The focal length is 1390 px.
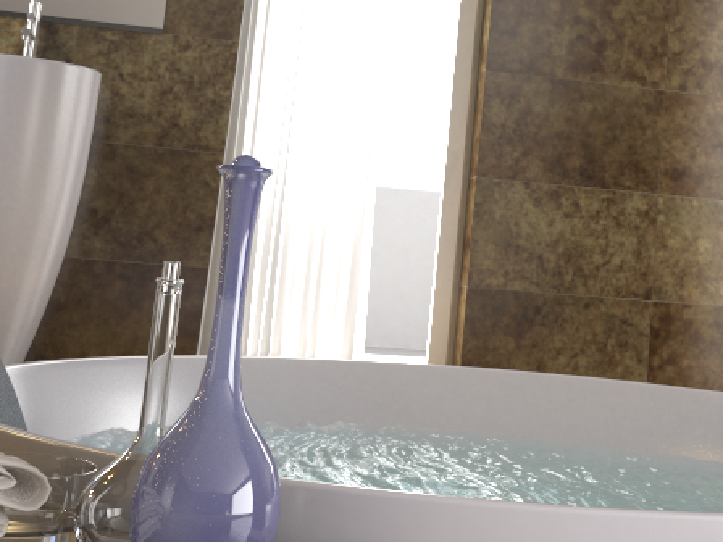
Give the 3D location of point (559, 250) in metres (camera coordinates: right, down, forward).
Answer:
(0.65, -0.06, 4.64)

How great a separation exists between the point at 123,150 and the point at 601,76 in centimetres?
158

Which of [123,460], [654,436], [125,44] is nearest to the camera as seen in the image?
[123,460]

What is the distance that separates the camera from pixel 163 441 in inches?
53.8

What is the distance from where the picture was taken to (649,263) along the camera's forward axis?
4.69 metres

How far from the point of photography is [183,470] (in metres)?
1.33

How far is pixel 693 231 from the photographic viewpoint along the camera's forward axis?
4.71m

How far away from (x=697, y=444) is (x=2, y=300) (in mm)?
2005

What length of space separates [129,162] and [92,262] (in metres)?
0.32

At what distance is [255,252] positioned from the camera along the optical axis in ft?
14.6

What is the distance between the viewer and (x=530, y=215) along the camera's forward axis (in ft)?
15.2

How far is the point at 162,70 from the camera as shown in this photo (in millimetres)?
4451

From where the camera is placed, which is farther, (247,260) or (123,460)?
(123,460)

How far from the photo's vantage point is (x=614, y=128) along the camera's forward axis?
4.66 meters

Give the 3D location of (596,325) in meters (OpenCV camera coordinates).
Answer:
(0.78, 0.18, 4.67)

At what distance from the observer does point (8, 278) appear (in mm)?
4033

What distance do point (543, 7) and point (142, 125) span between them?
4.46ft

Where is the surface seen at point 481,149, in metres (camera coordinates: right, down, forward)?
(0.39, -0.40, 4.60)

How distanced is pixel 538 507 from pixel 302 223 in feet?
10.1

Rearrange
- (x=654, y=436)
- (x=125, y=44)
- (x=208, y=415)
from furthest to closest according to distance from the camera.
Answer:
(x=125, y=44)
(x=654, y=436)
(x=208, y=415)

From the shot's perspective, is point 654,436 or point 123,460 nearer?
point 123,460

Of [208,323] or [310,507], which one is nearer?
[310,507]

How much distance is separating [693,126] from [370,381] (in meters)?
2.02
